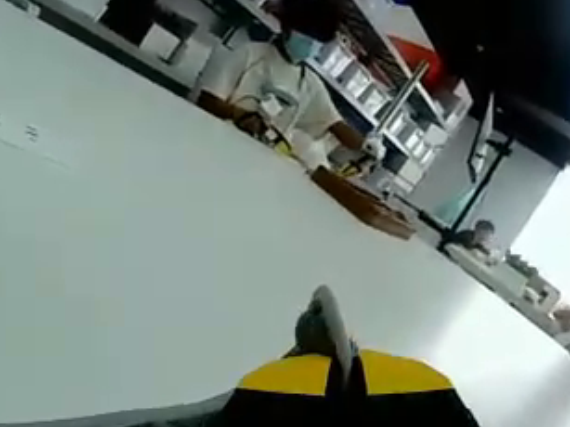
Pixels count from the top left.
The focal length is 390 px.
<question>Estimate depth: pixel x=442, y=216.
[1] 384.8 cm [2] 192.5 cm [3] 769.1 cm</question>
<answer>2</answer>
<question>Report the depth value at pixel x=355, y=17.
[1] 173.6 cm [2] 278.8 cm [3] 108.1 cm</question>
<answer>2</answer>
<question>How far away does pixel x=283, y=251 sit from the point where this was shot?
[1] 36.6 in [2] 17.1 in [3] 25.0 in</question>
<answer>2</answer>
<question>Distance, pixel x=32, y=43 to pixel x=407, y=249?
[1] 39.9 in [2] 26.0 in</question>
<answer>1</answer>
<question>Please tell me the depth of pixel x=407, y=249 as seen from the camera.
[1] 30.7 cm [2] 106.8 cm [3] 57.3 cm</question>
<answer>2</answer>
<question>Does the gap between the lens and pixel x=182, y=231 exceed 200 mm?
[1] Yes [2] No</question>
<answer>1</answer>
